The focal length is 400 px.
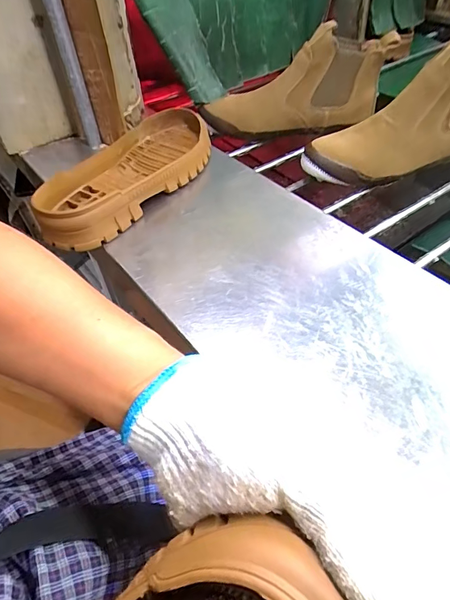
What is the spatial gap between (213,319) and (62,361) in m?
0.165

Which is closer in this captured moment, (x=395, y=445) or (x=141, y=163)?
(x=395, y=445)

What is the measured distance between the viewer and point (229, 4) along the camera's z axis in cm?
67.6

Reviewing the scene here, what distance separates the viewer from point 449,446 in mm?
284

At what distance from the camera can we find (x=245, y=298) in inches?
15.33

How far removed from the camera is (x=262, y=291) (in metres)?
0.395

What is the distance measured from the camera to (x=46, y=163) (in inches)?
24.31

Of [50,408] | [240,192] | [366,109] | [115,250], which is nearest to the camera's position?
[115,250]

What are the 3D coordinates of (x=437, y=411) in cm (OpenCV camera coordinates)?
(16.1, 8.5, 30.2)

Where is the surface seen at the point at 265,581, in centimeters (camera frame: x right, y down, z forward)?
(1.5, 10.6, 14.9)

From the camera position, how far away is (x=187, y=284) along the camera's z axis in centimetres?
40.8

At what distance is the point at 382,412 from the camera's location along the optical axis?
0.993ft

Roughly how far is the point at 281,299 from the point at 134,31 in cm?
67.1

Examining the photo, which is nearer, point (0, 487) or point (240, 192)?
point (0, 487)

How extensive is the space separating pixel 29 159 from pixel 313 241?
0.454 metres

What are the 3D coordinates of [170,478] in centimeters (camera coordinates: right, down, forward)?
(-2.8, 9.2, 20.5)

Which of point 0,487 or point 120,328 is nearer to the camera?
point 120,328

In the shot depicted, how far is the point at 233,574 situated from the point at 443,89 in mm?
598

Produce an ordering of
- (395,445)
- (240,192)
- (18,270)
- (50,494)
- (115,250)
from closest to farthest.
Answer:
(18,270), (395,445), (50,494), (115,250), (240,192)

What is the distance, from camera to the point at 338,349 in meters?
0.344

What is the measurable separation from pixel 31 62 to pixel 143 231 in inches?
12.46

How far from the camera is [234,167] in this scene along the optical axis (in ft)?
1.887

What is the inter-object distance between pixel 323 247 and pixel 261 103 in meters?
0.324
